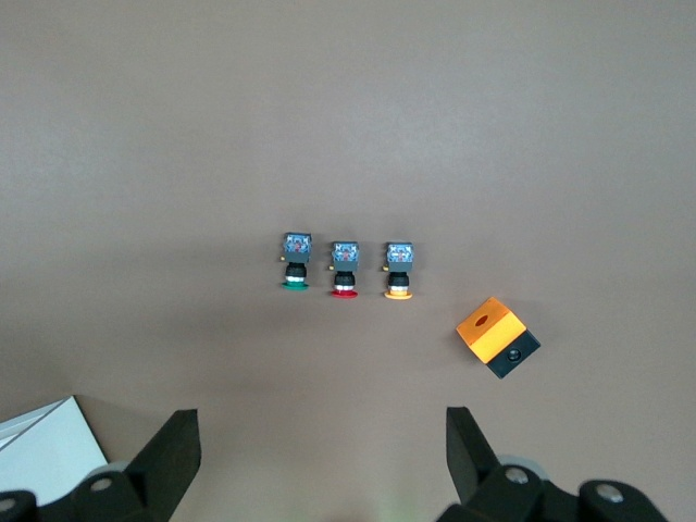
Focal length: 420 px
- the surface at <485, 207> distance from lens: 0.582 meters.
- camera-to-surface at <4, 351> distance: 0.620 meters.
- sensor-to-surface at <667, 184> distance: 0.576 meters.
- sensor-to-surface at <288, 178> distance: 0.575 meters.
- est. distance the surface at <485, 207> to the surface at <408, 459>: 0.405 meters.
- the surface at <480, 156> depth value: 0.569 meters.
